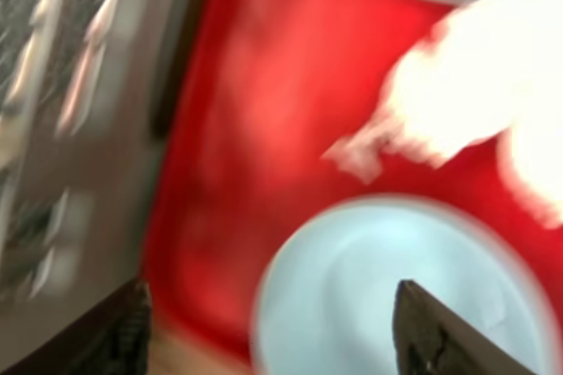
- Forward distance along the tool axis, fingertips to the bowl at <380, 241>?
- 0.108 metres
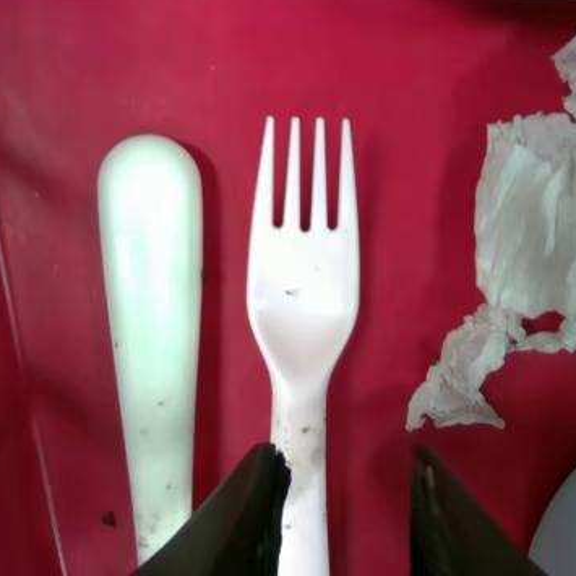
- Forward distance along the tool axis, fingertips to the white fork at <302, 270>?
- 0.039 metres
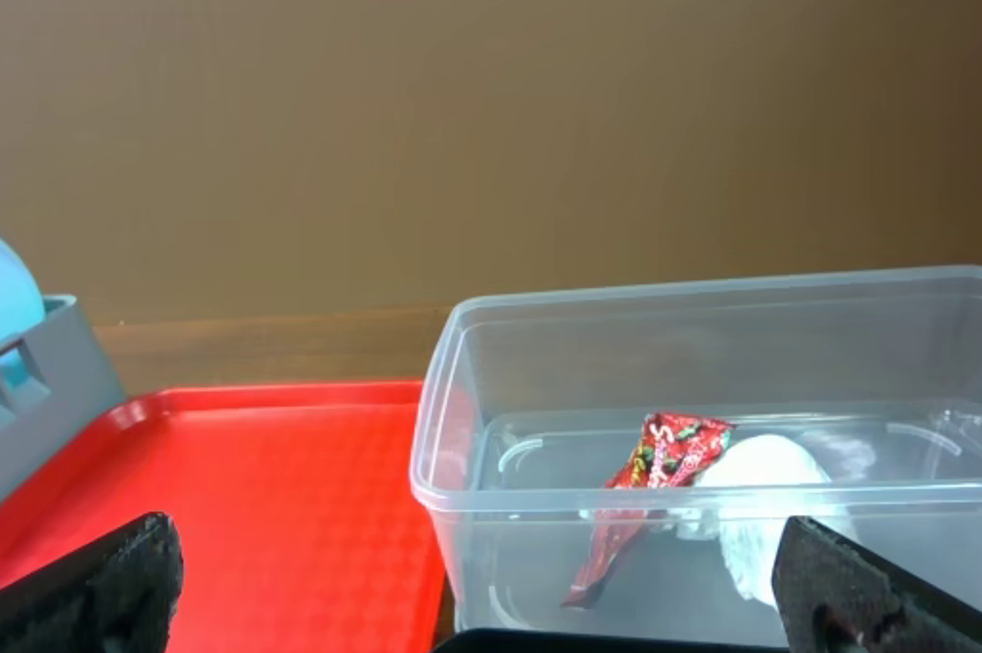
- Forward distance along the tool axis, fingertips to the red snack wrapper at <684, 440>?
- 0.211 metres
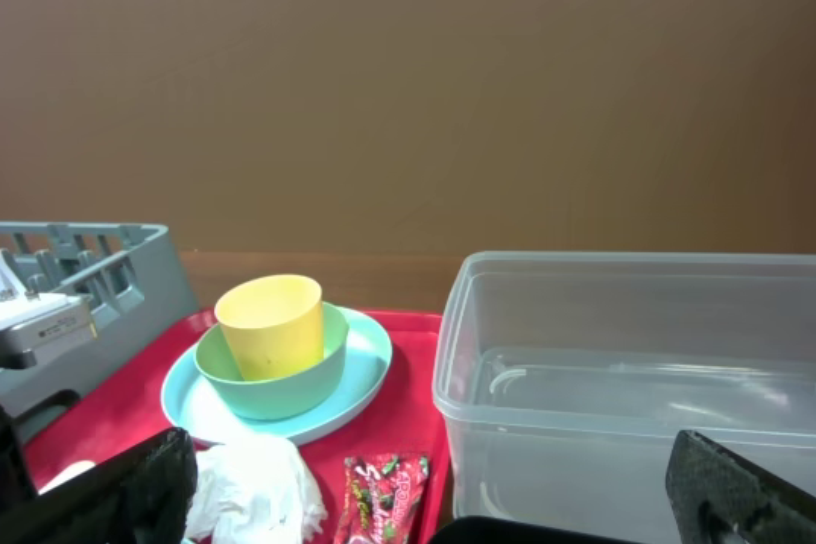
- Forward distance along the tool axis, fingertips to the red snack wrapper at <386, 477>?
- 0.154 metres
